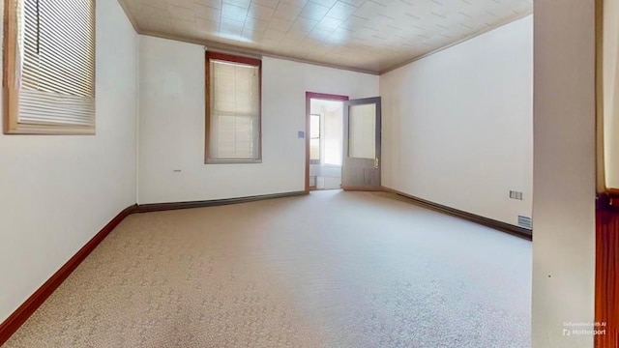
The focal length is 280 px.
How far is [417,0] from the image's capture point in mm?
3154

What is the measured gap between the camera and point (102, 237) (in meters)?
2.72

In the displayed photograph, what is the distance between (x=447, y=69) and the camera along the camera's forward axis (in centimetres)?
437

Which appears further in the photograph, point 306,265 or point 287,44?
point 287,44

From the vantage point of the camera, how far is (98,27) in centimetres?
267

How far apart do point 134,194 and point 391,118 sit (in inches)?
189

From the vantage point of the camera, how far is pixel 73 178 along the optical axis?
2143 millimetres

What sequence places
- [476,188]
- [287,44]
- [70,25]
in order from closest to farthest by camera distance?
[70,25]
[476,188]
[287,44]

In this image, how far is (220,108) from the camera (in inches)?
184

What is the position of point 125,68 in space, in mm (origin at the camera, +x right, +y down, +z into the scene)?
(-2317, -1332, 3475)

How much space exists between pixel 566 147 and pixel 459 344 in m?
1.16

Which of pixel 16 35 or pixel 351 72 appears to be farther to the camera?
pixel 351 72

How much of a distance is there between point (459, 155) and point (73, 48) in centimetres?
462

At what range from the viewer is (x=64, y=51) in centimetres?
202

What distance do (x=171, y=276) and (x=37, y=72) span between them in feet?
5.14

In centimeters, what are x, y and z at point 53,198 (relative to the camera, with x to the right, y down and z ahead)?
(-173, 17, 187)

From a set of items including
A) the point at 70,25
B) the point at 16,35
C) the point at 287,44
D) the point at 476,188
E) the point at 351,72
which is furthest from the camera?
the point at 351,72

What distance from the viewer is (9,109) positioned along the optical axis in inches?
57.1

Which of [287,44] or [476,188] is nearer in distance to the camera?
[476,188]

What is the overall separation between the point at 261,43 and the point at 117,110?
240cm

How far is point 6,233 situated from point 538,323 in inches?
90.3

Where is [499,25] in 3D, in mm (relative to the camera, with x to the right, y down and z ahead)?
(2407, -1880, 3500)

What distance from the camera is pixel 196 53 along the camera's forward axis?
4.41m
